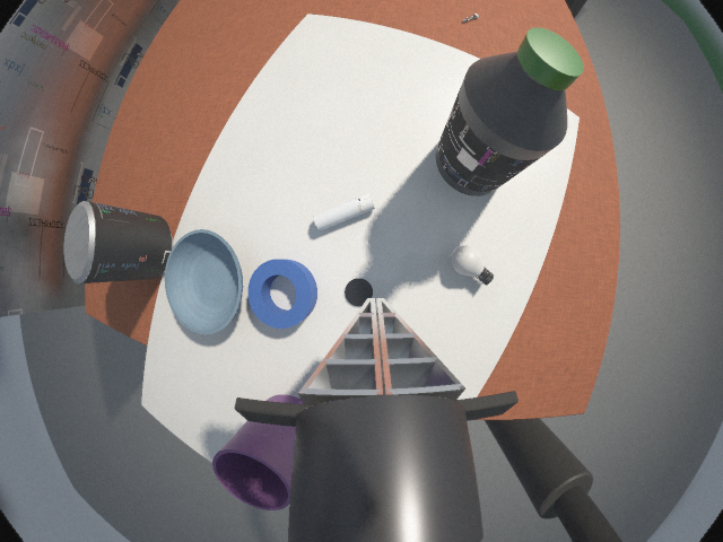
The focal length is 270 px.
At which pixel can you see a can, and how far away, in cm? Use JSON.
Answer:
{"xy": [115, 244], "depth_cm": 16.3}

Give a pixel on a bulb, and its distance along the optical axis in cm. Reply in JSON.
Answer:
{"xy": [471, 264], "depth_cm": 19.4}

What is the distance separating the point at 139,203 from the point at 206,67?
7.83 inches

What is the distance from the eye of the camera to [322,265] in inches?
9.02

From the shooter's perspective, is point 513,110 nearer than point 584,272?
Yes

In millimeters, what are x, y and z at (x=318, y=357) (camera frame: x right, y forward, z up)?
(-39, 231, -78)

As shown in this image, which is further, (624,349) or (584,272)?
(624,349)

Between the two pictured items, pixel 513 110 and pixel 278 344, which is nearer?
pixel 513 110

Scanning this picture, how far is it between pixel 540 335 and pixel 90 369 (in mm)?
2387

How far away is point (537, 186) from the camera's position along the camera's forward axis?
209 millimetres

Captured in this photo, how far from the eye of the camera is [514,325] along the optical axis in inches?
8.41

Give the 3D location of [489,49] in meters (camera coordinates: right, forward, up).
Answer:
(0.146, 0.207, 0.252)

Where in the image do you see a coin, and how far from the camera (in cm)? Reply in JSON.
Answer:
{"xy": [358, 291], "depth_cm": 22.4}

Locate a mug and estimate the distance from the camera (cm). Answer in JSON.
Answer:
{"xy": [251, 472], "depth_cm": 17.6}

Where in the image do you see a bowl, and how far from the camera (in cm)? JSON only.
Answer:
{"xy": [203, 281], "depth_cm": 23.7}

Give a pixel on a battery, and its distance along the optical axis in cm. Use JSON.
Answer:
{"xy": [343, 211], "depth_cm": 21.2}

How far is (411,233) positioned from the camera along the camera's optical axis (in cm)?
22.1

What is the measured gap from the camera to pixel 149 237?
20.6 centimetres

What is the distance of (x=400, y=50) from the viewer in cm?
21.7

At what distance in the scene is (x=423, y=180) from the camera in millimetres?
219

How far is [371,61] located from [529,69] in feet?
0.67

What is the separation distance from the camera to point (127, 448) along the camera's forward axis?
112.2 centimetres

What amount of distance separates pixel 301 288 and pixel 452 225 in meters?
0.14
